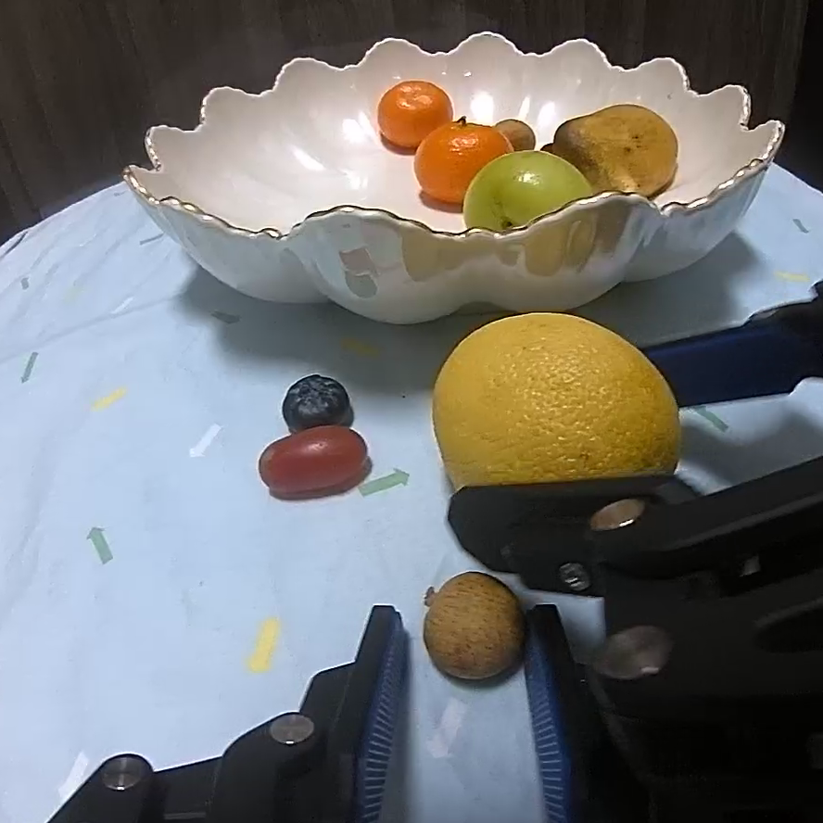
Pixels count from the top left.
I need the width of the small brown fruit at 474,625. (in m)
About 0.021 m.
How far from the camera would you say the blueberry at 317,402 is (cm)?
The depth is 16.5 cm.
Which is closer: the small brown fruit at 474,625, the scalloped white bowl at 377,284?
The small brown fruit is in front.
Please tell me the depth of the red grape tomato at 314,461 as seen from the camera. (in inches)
Its depth is about 6.0 in.
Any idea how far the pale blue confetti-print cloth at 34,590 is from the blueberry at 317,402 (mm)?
Estimated: 107 mm.
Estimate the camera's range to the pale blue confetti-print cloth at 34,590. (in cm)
About 13.5 cm.
